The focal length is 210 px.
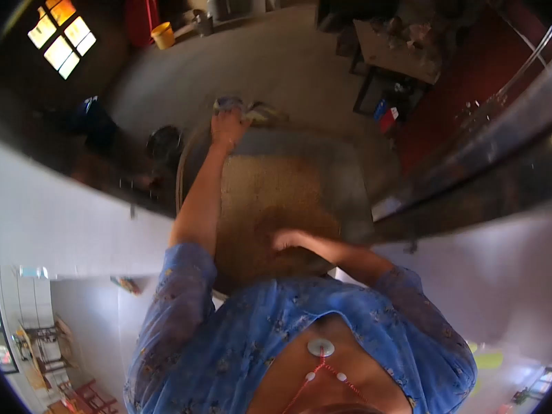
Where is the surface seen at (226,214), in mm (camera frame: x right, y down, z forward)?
(-149, 23, 629)

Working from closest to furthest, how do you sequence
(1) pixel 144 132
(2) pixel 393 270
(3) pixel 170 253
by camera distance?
(3) pixel 170 253 → (2) pixel 393 270 → (1) pixel 144 132

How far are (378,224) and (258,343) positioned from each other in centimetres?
49.9

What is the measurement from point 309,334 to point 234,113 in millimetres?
470

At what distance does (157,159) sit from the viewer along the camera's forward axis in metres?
1.424

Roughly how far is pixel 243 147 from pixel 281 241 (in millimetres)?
349

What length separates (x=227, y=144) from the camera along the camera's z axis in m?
0.427

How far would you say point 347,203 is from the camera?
59.0 centimetres

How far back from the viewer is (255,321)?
0.687ft

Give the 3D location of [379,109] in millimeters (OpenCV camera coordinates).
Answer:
(908, -861, 1573)

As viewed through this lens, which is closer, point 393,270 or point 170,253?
point 170,253

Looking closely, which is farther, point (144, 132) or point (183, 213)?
point (144, 132)

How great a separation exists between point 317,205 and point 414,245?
0.987ft

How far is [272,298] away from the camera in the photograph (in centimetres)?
25.0

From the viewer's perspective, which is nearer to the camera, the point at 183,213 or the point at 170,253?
the point at 170,253

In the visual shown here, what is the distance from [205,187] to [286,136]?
409mm

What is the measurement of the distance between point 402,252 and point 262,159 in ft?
1.662

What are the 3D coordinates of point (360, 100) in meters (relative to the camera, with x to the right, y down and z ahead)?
(0.750, -0.960, 1.633)

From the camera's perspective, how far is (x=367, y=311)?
216 mm

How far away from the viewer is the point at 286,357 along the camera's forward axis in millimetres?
167

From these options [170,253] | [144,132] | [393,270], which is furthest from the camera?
[144,132]

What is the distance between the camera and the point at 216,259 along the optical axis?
1.815 ft

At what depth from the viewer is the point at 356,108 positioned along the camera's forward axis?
5.465ft
